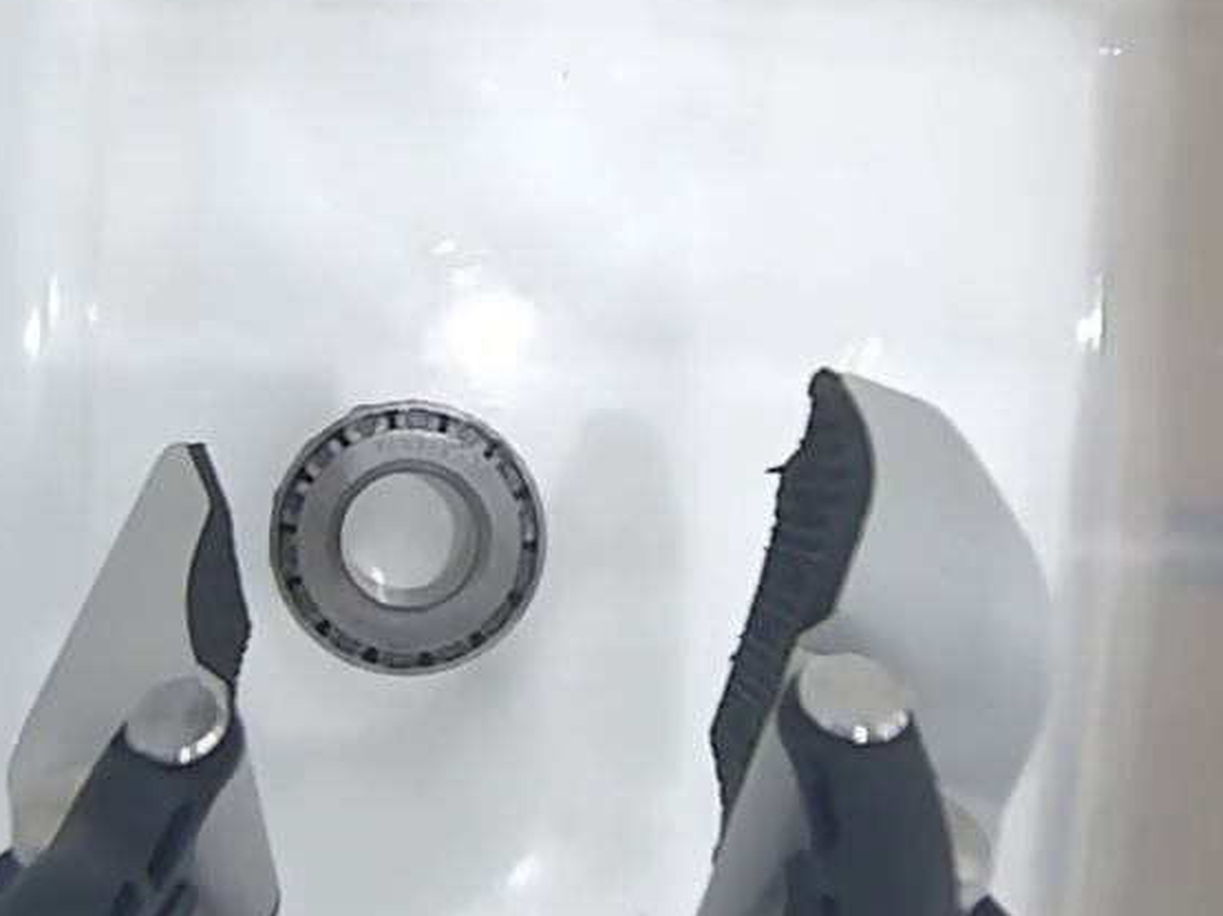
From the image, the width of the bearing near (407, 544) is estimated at 4 centimeters.
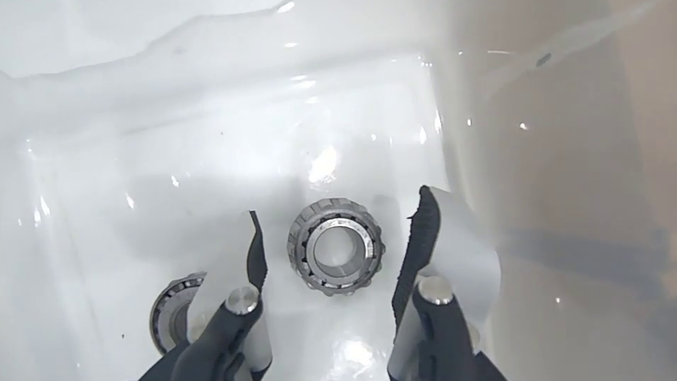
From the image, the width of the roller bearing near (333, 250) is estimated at 4 centimeters.
